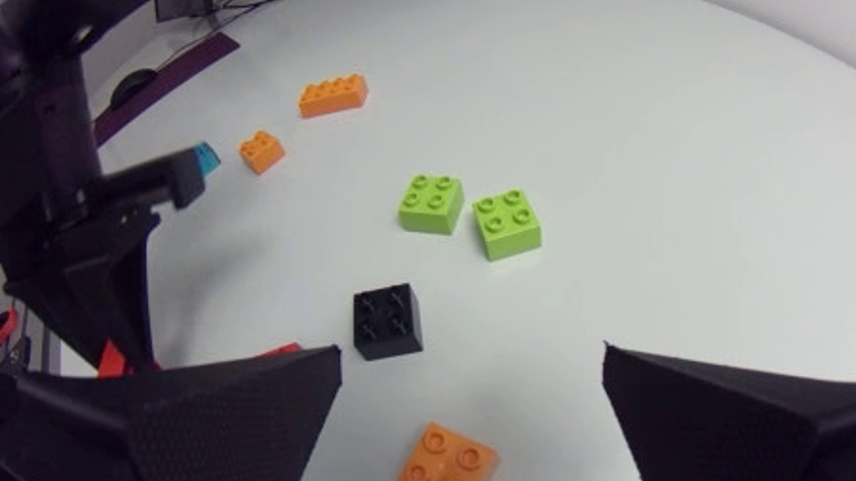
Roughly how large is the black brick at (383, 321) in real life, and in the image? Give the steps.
Physical size ≈ 3.5 cm
Opposite edges: (378, 290), (390, 355)
Size in the image = sqrt((390 - 378)^2 + (355 - 290)^2) = 66 px
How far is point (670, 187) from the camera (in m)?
0.265
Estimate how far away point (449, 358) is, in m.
0.213
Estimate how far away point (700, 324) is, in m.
0.201
